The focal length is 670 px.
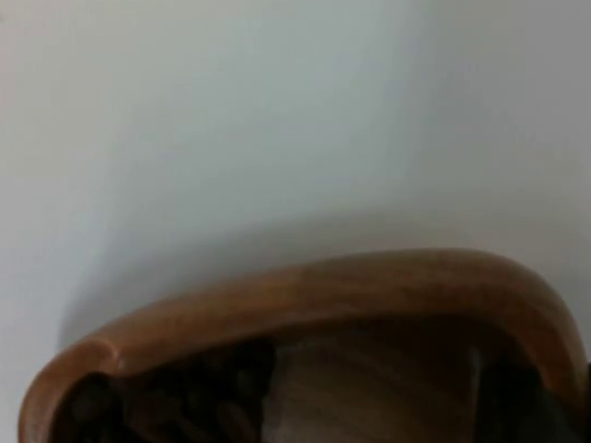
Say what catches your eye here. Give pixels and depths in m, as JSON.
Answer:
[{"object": "cup", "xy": [385, 299], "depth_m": 0.112}]

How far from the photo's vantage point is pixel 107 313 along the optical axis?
134 mm

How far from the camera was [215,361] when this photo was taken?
12.2cm

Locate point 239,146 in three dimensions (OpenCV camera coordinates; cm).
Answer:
(-1.1, -1.5, 13.1)

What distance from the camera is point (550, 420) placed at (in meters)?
0.095

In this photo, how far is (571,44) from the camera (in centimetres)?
12.8

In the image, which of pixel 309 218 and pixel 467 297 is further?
pixel 309 218

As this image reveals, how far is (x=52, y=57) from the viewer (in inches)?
5.17

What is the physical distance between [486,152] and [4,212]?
95 millimetres

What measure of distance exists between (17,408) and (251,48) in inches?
3.39

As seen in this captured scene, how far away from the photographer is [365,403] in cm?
12.8

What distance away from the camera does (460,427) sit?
12.5cm

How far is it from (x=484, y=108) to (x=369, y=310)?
0.047 metres

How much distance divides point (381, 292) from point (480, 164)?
0.117 ft

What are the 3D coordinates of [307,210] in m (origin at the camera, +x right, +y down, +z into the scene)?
(0.002, -0.002, 0.132)

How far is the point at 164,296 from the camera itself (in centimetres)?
13.4
